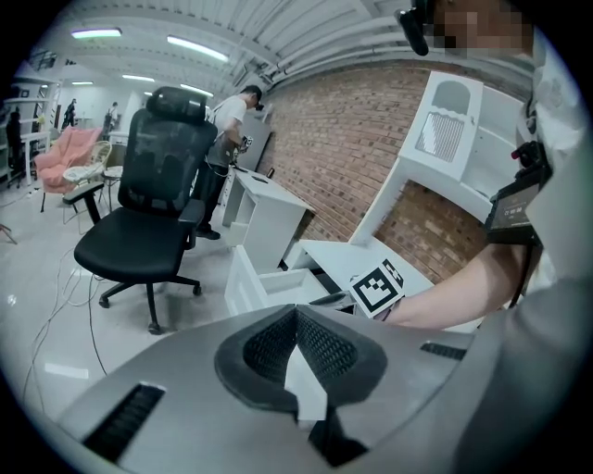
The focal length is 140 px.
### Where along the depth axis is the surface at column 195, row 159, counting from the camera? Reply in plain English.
From the viewpoint of this photo, the surface at column 195, row 159 is 61cm away.

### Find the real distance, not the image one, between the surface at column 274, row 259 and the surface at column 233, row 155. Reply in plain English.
The direct distance between the surface at column 274, row 259 and the surface at column 233, row 155 works out to 108cm.

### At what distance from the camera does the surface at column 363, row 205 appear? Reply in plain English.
The range from the camera to the surface at column 363, row 205 is 97cm.

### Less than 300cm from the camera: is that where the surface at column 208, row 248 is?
Yes.

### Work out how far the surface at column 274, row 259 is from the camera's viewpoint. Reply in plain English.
From the viewpoint of this photo, the surface at column 274, row 259 is 138cm away.

